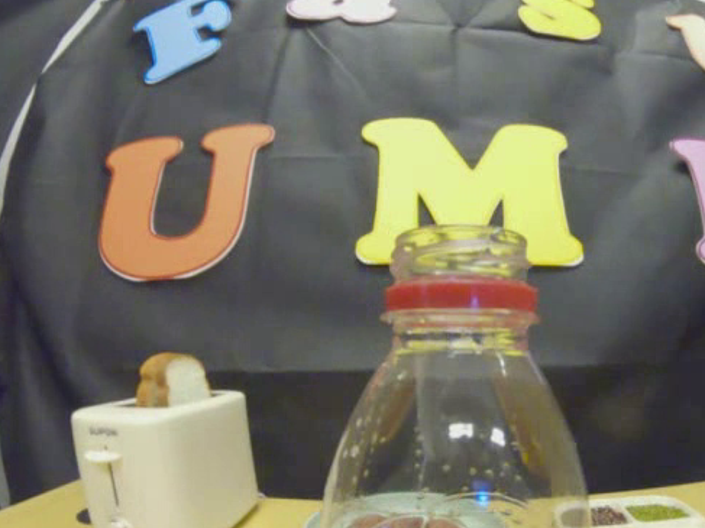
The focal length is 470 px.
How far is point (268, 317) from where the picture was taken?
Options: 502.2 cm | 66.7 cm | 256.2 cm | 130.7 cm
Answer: 66.7 cm
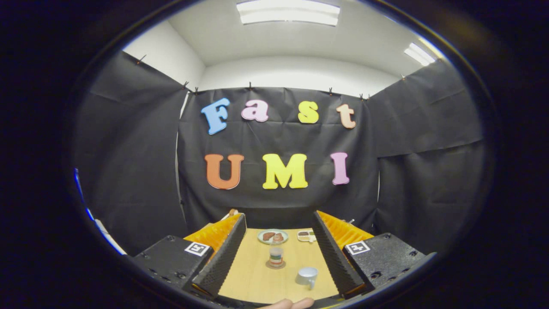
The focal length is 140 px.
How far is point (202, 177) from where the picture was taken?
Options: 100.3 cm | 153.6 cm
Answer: 100.3 cm
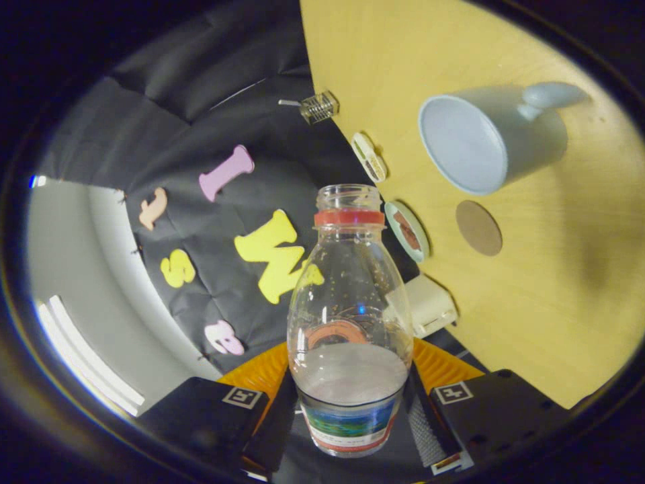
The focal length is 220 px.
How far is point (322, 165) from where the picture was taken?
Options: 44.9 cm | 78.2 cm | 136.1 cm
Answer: 78.2 cm
